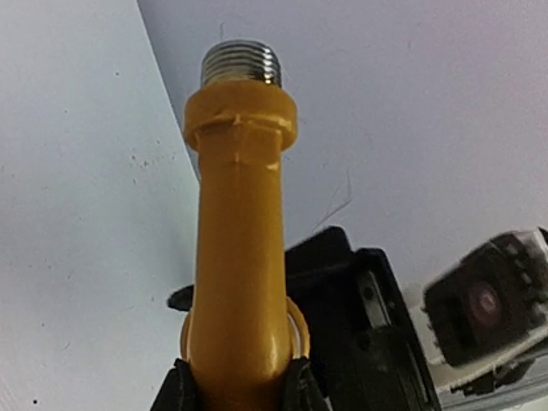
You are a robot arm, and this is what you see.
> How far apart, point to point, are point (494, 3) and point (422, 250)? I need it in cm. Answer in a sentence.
The distance is about 39.7 centimetres.
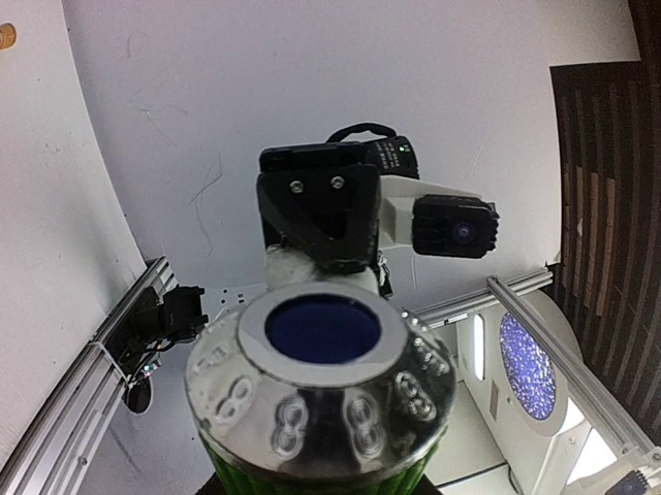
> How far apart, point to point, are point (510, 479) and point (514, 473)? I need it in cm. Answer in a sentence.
The distance is about 12.0 centimetres.
